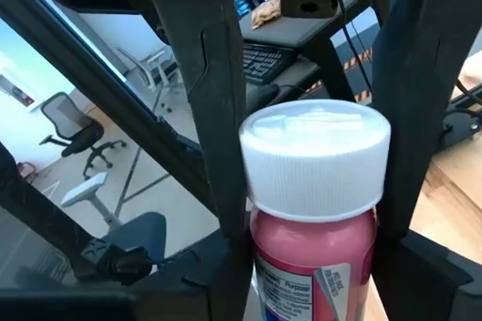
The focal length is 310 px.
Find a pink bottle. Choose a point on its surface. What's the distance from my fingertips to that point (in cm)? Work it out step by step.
Where the fingertips would meet: at (313, 222), depth ≈ 10.9 cm
Pink bottle: at (315, 141), depth ≈ 7.0 cm
Ahead = object depth − fingertip depth = 7.0 − 10.9 = -3.9 cm
Right of the fingertips ≈ -0.3 cm
Down from the fingertips ≈ -2.5 cm
Straight-line distance = √(ahead² + right² + down²) = √((-3.9)² + (-0.3)² + (-2.5)²) = 4.6 cm
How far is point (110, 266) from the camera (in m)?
0.553
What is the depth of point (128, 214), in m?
2.734
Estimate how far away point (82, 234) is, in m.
0.521
